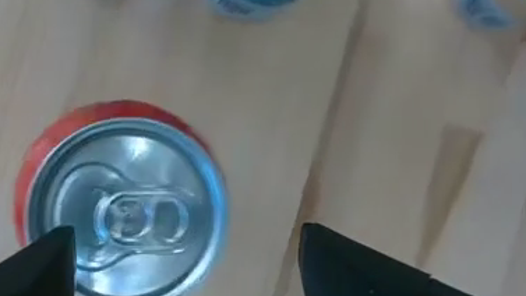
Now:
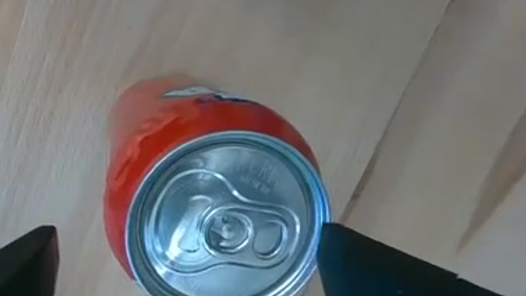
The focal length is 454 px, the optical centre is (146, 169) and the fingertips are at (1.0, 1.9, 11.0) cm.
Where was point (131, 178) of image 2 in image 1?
[28, 178]
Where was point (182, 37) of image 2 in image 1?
[105, 85]
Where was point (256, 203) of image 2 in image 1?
[150, 187]
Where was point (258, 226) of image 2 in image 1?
[157, 209]
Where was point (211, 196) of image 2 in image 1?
[107, 186]
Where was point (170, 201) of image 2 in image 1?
[67, 195]
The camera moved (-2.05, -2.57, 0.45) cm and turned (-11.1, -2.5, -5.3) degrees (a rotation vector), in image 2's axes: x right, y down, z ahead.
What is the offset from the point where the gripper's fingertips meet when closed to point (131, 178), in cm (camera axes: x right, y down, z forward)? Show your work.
In image 1: (28, 178)
Lens distortion: small
Corrected for the turn = (28, 178) rotated by (11.1, 2.5, 5.3) degrees = (51, 80)
Shift in y = 80 − 178 = -98 px
Pixels from centre = 80 − 169 = -89 px
Depth = (focal length × move down − pixels from centre × move ahead) / shift = (454 × (-2.57) − (-89) × 0.45) / (-98) = (-1166.78 − (-40.05)) / (-98) = -1126.73 / (-98) = 11.5 cm
Right of the camera = (x − centre x) × depth / focal length = (131 − 146) × 11.5 / 454 = -0.4 cm
Down from the camera = (y − centre y) × depth / focal length = (178 − 169) × 11.5 / 454 = 0.2 cm
Offset = (right, down, depth) − fingertips = (-0.4, 0.2, 11.5) − (1.0, 1.9, 11.0) = (-1.4, -1.7, 0.5) cm
Between the fingers? maybe
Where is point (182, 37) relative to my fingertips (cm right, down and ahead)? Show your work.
In image 1: (105, 85)
Lens distortion: small
Corrected for the turn = (105, 85) rotated by (11.1, 2.5, 5.3) degrees = (136, -13)
Shift in y = -13 − 37 = -50 px
Pixels from centre = -13 − 169 = -182 px
Depth = (focal length × move down − pixels from centre × move ahead) / shift = (454 × (-2.57) − (-182) × 0.45) / (-50) = (-1166.78 − (-81.9)) / (-50) = -1084.88 / (-50) = 21.7 cm
Right of the camera = (x − centre x) × depth / focal length = (182 − 146) × 21.7 / 454 = 1.7 cm
Down from the camera = (y − centre y) × depth / focal length = (37 − 169) × 21.7 / 454 = -6.3 cm
Offset = (right, down, depth) − fingertips = (1.7, -6.3, 21.7) − (1.0, 1.9, 11.0) = (0.7, -8.2, 10.7) cm
Between the fingers? no
